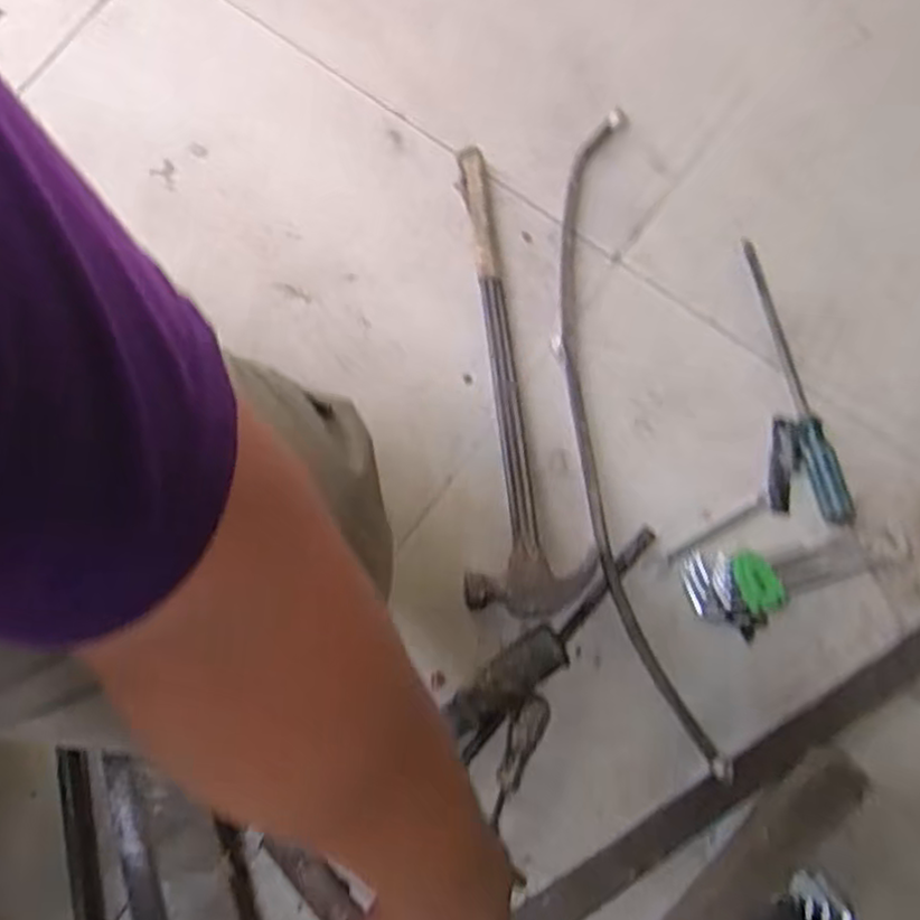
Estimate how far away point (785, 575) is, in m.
0.662
